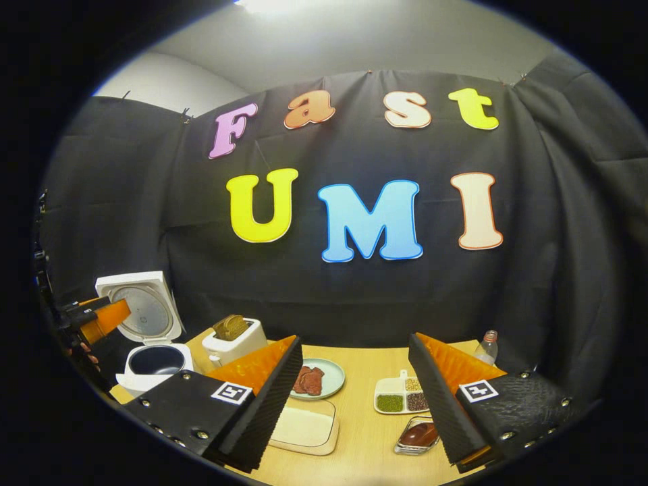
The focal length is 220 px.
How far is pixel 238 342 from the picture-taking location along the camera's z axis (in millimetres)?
503

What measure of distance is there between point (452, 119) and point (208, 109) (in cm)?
118.8

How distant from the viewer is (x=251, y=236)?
0.799 metres

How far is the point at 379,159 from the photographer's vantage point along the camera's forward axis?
0.686 m

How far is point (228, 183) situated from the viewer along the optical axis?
0.825 m

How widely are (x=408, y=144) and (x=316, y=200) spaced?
410 mm

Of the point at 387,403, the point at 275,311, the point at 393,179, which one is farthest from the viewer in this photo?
the point at 275,311

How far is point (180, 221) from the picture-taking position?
0.894 meters

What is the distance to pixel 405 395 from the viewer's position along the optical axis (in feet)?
1.271

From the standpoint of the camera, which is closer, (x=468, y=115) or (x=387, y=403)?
(x=387, y=403)

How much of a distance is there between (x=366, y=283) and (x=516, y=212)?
0.641 metres

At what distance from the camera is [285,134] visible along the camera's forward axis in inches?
30.49

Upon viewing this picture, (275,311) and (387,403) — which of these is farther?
(275,311)

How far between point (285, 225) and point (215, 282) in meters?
0.443

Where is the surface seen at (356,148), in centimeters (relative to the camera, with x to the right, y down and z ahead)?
(10.7, -38.5, 70.5)

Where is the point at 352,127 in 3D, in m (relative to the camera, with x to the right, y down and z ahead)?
(0.090, -0.500, 0.710)

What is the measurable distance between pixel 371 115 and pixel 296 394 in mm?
1094

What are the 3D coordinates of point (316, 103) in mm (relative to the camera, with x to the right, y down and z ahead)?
(-60, -682, 753)

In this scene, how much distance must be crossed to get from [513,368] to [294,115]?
1511 mm

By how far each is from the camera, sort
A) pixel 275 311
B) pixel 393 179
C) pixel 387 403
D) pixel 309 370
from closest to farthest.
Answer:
1. pixel 387 403
2. pixel 309 370
3. pixel 393 179
4. pixel 275 311

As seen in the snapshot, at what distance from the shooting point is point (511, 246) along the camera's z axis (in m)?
0.558

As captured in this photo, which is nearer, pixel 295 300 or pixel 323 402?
pixel 323 402

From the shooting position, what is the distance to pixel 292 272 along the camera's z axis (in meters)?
0.767
